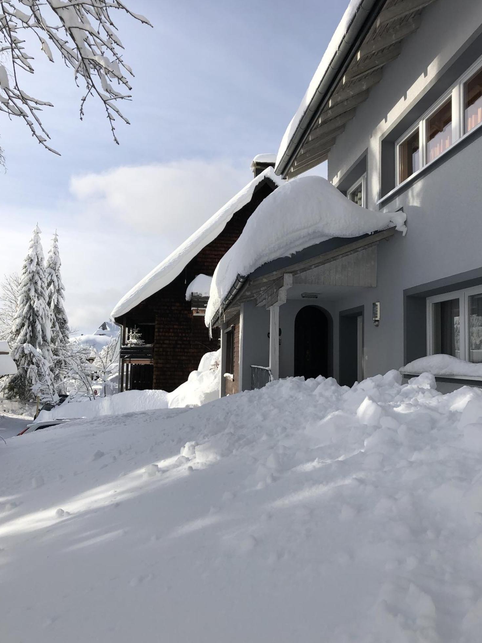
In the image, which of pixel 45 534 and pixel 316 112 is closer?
pixel 45 534

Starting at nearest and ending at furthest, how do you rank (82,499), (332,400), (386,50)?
(82,499)
(332,400)
(386,50)

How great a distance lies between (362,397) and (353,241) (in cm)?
361

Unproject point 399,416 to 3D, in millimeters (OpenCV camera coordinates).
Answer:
(1205, 723, 3502)

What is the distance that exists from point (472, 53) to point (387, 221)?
2.35 metres

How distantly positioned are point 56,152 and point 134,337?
1873 centimetres

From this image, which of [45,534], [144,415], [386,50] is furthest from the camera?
[144,415]

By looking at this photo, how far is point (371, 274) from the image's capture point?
7.86 meters

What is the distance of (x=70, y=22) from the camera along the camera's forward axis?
290 cm

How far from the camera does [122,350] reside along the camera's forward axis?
57.2 feet

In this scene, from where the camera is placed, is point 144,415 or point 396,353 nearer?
point 396,353

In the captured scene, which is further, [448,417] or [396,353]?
[396,353]

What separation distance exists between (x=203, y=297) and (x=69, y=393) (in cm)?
1411

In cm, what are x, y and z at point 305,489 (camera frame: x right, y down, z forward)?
(38, 100, 275)

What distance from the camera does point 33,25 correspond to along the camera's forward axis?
9.95ft

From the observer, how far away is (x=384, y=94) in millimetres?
7543

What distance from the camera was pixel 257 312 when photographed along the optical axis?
9937mm

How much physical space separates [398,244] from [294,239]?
1.69 m

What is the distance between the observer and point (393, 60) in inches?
282

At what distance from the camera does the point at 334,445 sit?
3.36 metres

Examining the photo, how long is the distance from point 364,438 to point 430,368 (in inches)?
122

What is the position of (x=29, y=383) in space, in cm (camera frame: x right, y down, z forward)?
(-1237, 363, 2692)

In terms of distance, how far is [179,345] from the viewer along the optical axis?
660 inches
